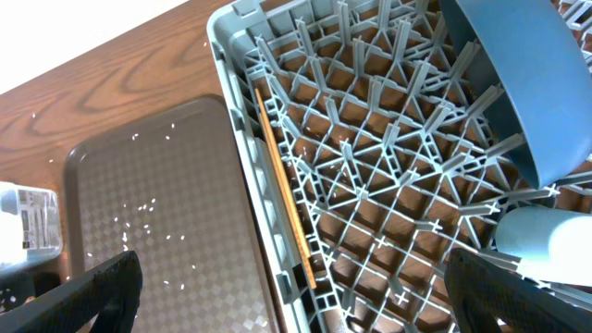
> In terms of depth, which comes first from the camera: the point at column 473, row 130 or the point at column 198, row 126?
The point at column 473, row 130.
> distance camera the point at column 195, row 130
46.0 centimetres.
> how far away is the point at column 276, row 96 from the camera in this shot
42.2 centimetres.
